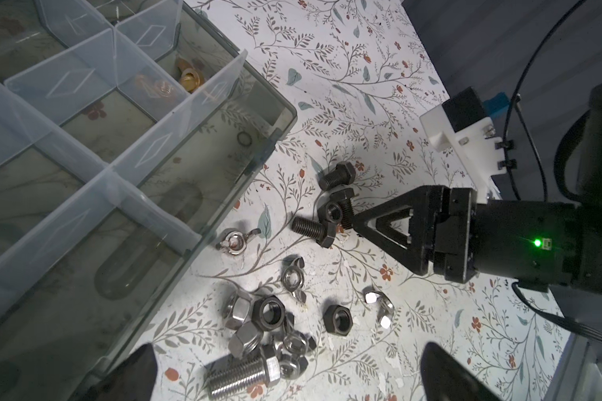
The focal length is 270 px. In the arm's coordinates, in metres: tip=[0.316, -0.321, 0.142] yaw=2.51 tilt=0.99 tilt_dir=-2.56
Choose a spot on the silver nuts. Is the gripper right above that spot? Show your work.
Silver nuts: at (236, 316)
Where the gripper would land: (207, 347)
Gap right in the picture ≈ 0.012 m
Gap up in the picture ≈ 0.019 m
Picture right, in the arm's axes = (cos(yaw), sin(yaw)) = (cos(2.51), sin(2.51)) = (-0.807, 0.590)
Picture up, in the arm's axes = (-sin(yaw), cos(yaw)) = (-0.590, -0.807)
Move = gap right × picture right + gap up × picture up = 0.012 × (-0.807, 0.590) + 0.019 × (-0.590, -0.807) = (-0.021, -0.008) m
New position = tip + move = (0.316, -0.321) + (-0.021, -0.008) = (0.295, -0.329) m
Distance to move = √((-0.021)² + (-0.008)²) = 0.022 m
Lined up (within 0.02 m)? 0.022 ≥ 0.02, so no
